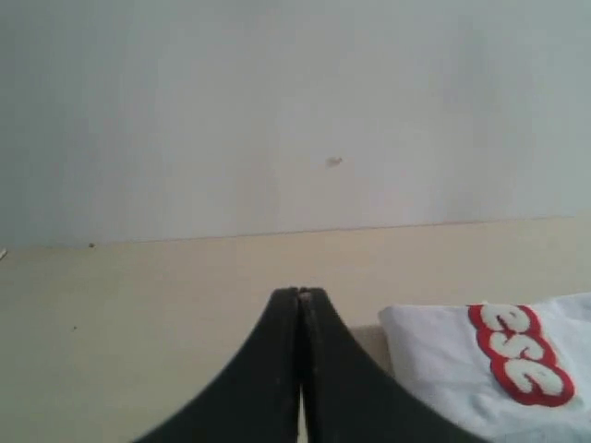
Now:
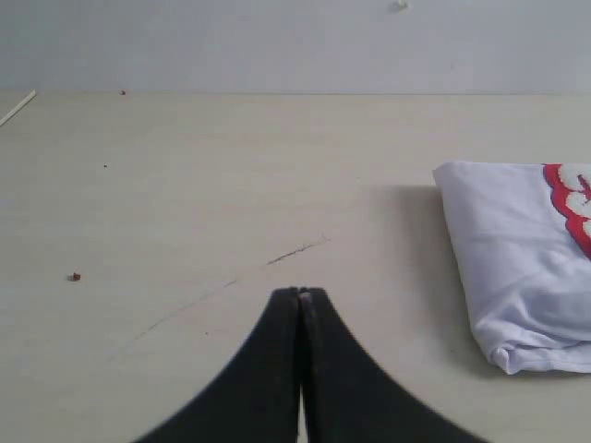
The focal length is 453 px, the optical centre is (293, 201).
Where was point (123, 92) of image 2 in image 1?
[92, 245]
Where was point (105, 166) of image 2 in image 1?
[76, 328]
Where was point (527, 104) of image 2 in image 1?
[456, 235]
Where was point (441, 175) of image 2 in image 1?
[385, 319]
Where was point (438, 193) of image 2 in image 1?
[383, 335]
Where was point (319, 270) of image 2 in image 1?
hidden
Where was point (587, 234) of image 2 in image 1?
[508, 375]
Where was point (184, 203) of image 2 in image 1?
[152, 363]
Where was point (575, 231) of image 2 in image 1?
[498, 372]
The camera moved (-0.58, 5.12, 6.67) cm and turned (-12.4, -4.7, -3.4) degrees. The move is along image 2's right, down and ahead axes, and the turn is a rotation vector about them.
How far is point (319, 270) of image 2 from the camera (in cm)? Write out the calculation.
Same point in image 1: hidden, so can't triangulate
Depth by eye ≈ 37.0 cm
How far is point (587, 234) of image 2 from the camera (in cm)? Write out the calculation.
Same point in image 1: (508, 375)
Lens distortion: small
With the camera's turn undone = (508, 375) rotated by (12.4, 4.7, 3.4) degrees = (533, 287)
Disparity in x = 533 - 587 = -54 px
Pixels from centre = 533 - 293 = 240 px
Depth = (focal length * move right - pixels from centre * move ahead) / disparity = (453 * (-0.58) - 240 * 6.67) / (-54) = (-262.74 - 1600.8) / (-54) = -1863.54 / (-54) = 34.5 cm
